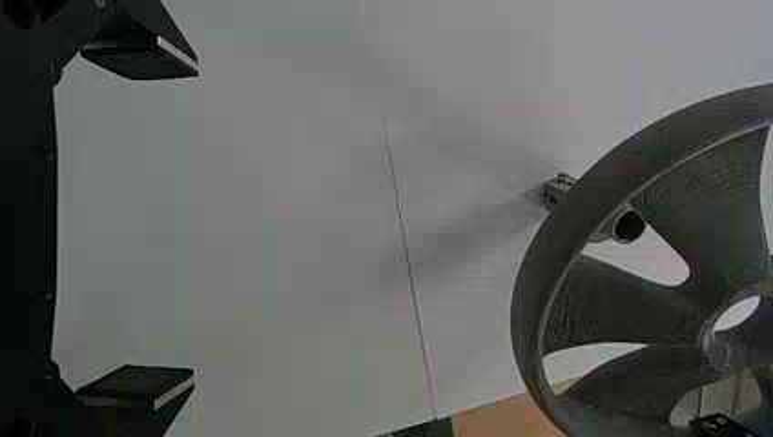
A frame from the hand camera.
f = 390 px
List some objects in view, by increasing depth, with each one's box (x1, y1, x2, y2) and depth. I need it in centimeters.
- gray spoked wheel: [510, 86, 773, 437], 22.0 cm
- gray metal cylinder: [543, 173, 647, 244], 37.6 cm

